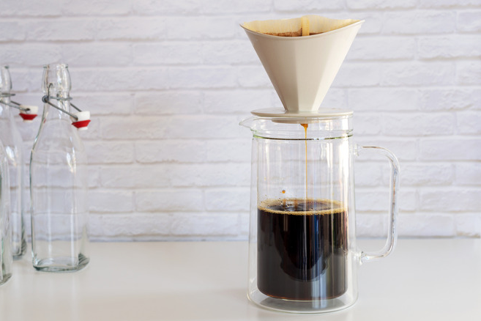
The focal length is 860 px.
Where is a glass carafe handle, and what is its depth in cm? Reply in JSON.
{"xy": [392, 202], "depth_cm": 90.8}
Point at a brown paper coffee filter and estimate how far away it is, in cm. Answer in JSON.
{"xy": [297, 25], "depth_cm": 86.1}
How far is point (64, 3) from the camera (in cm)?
112.3
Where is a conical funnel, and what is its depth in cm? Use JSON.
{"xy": [301, 60], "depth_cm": 85.8}
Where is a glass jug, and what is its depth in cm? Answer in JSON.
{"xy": [307, 211], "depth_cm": 86.2}
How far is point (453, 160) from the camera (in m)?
1.141
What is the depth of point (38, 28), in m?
1.127
